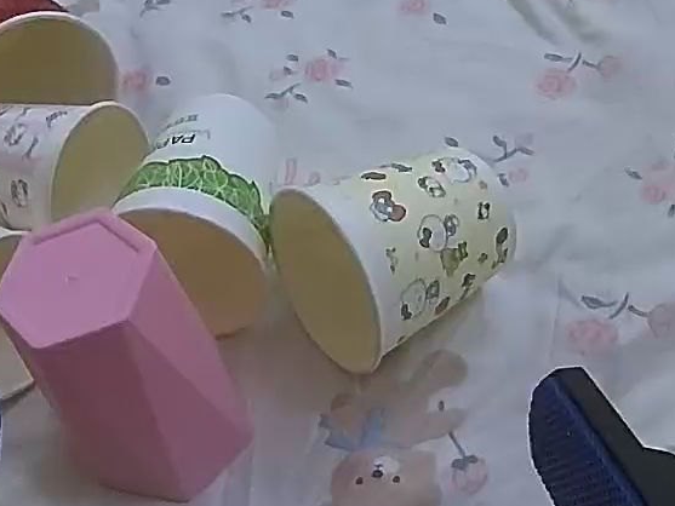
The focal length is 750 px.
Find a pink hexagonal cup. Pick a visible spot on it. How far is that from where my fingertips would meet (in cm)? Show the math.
Where the fingertips would meet: pixel (269, 382), depth: about 12.9 cm
Pink hexagonal cup: pixel (87, 298), depth: about 20.5 cm
Ahead = object depth - fingertip depth = 20.5 - 12.9 = 7.6 cm
Right of the fingertips: about -5.0 cm
Down from the fingertips: about -0.2 cm
Straight-line distance = sqrt(ahead^2 + right^2 + down^2) = sqrt(7.6^2 + (-5.0)^2 + (-0.2)^2) = 9.1 cm
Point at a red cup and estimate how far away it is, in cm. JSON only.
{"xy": [13, 46], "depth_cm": 32.6}
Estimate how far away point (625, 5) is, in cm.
36.5
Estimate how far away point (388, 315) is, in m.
0.234
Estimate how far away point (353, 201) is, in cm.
24.3
